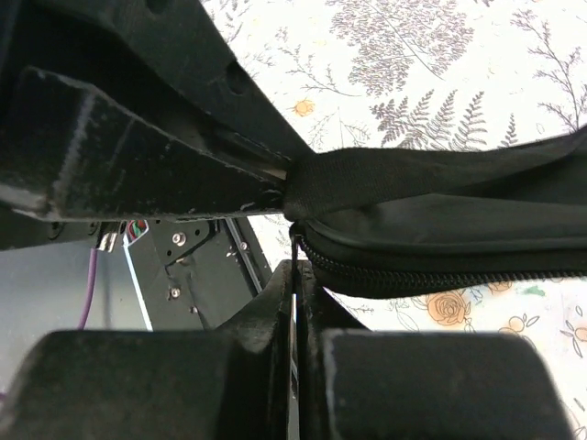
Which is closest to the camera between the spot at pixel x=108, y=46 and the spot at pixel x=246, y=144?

The spot at pixel x=108, y=46 is the nearer one.

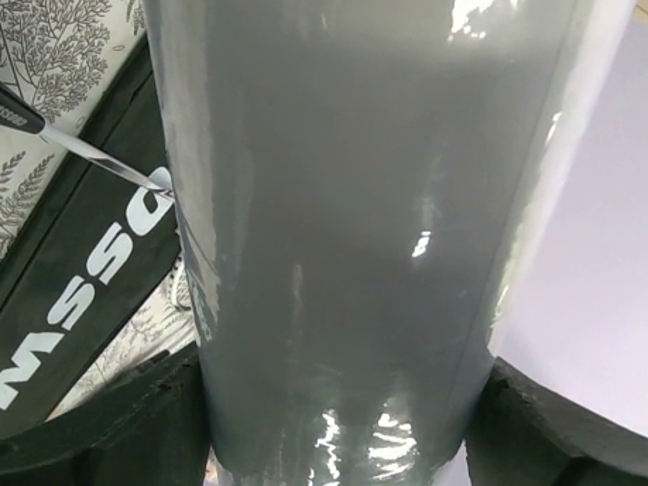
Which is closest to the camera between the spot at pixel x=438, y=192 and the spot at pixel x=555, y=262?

The spot at pixel x=438, y=192 is the nearer one.

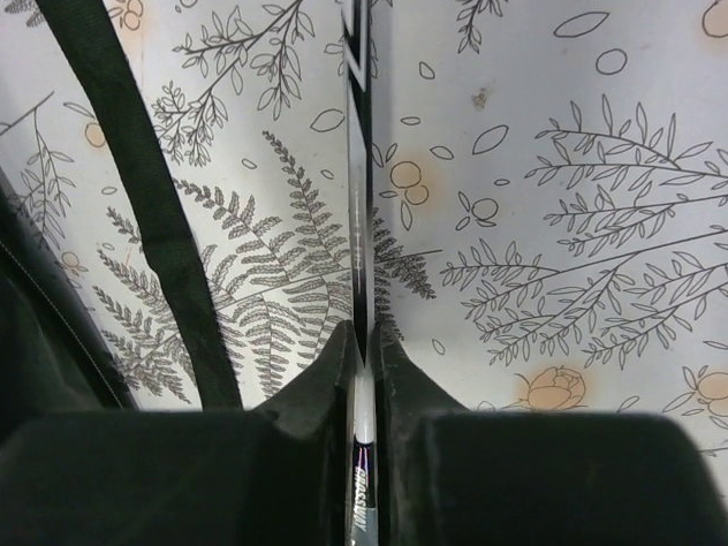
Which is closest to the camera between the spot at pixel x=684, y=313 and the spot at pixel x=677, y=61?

The spot at pixel x=677, y=61 is the nearer one.

